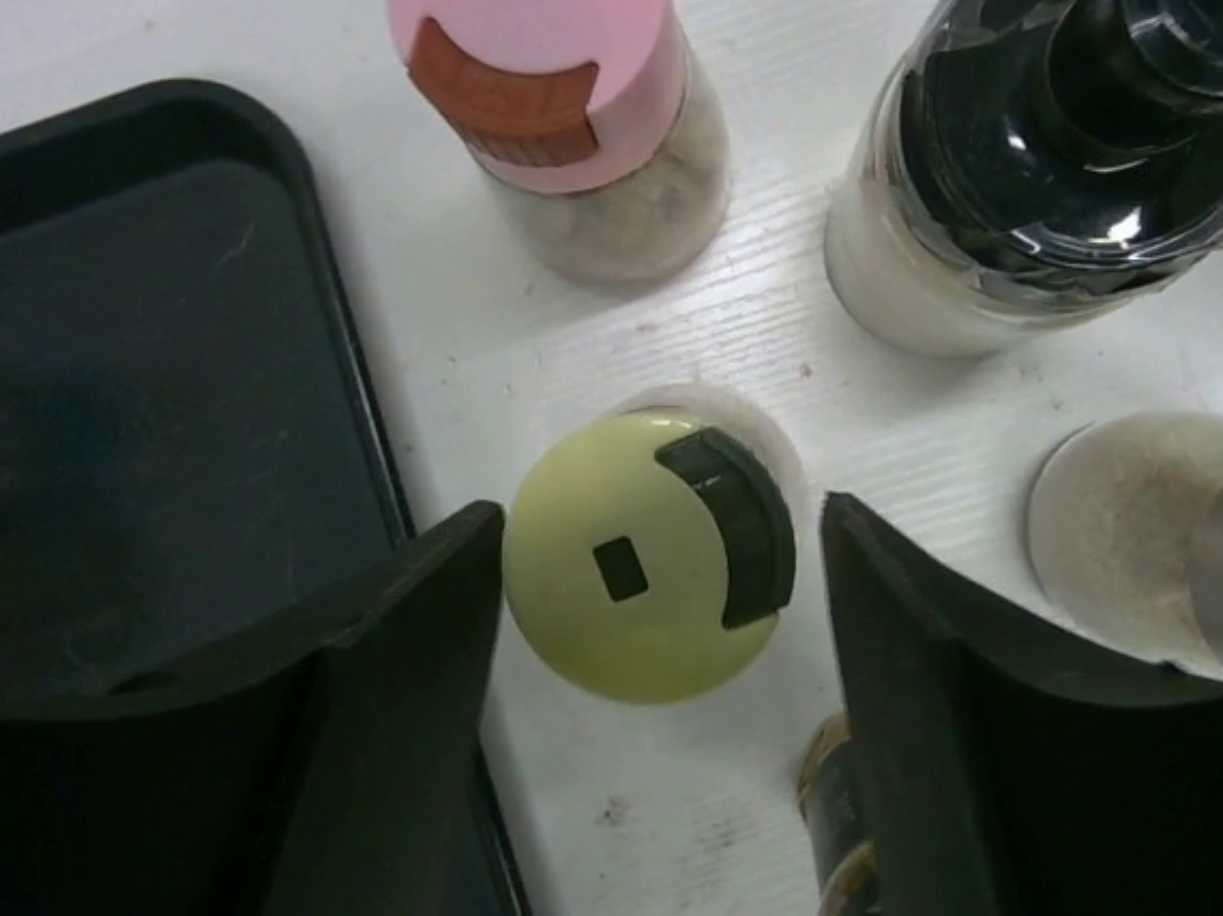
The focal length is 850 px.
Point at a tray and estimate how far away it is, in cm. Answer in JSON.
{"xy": [174, 380], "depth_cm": 24.8}
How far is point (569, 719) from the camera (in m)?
0.240
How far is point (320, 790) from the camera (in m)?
0.073
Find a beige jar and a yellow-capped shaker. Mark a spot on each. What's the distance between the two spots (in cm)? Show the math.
Beige jar: pixel (1138, 518), depth: about 17.8 cm
Yellow-capped shaker: pixel (634, 597), depth: about 13.2 cm
Gap across the image: about 10.4 cm
Depth gap = 17.8 - 13.2 = 4.6 cm
Distance = sqrt(gap across the image^2 + depth gap^2) = sqrt(10.4^2 + 4.6^2) = 11.4 cm
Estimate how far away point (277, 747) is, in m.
0.066
